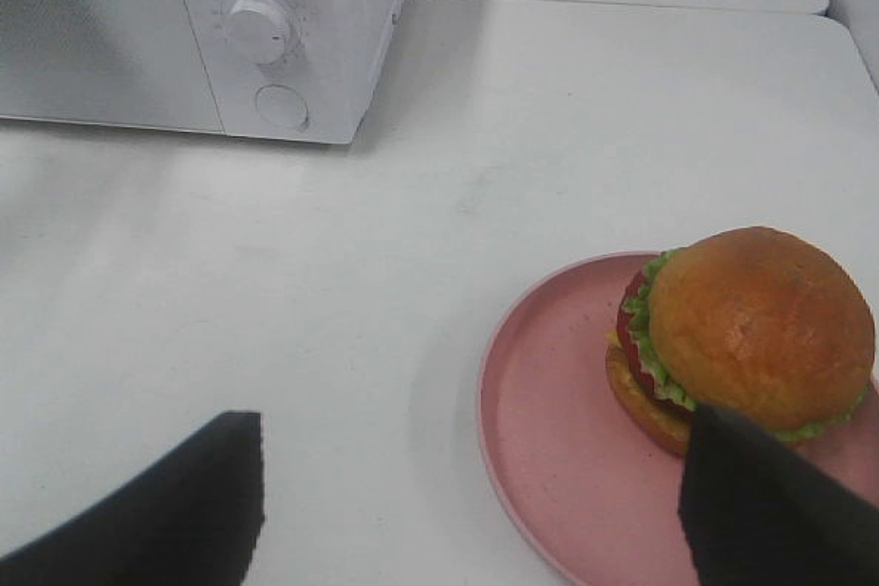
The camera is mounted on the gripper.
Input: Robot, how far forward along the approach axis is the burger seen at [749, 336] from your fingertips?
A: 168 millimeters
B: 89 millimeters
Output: A
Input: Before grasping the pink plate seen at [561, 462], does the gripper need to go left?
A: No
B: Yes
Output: A
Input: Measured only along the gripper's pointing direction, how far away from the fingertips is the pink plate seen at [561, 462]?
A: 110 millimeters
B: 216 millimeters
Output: B
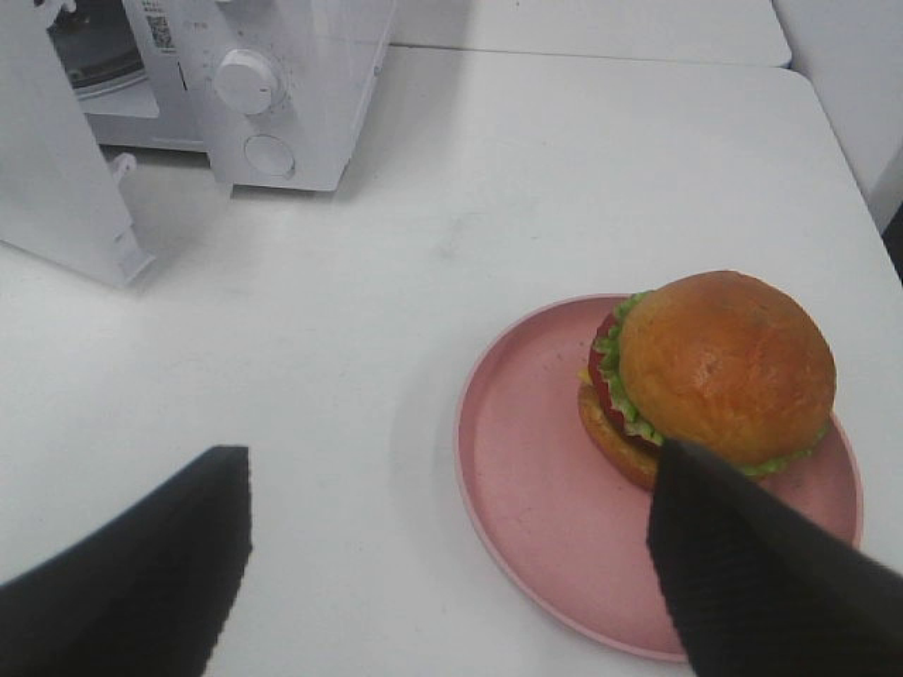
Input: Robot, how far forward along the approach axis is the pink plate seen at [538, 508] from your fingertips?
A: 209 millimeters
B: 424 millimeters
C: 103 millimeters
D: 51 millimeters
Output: A
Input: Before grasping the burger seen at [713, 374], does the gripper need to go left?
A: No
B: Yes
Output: A
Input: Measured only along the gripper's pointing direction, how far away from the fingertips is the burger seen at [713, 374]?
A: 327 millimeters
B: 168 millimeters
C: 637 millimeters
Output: B
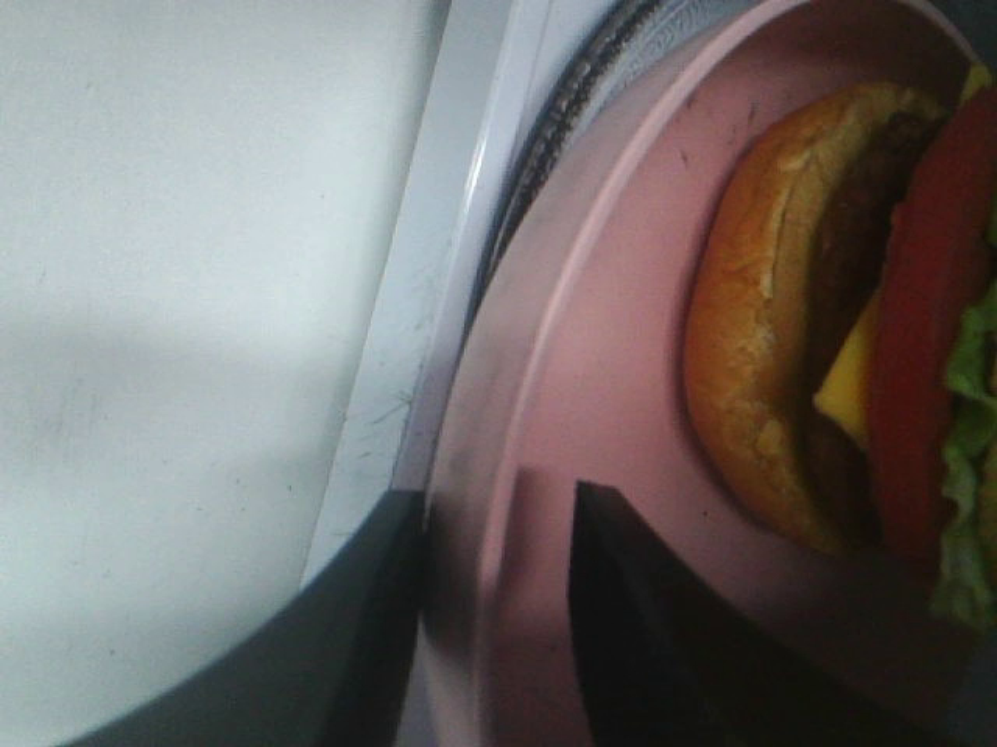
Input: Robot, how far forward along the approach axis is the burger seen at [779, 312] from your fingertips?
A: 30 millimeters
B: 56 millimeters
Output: B
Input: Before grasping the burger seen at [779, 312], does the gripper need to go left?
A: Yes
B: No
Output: B
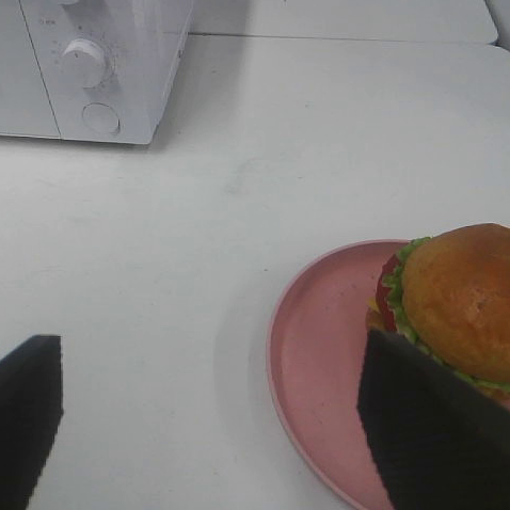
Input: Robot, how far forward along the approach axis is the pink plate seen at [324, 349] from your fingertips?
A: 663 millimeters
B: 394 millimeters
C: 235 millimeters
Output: C
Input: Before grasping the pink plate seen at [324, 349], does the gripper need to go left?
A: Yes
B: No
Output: B
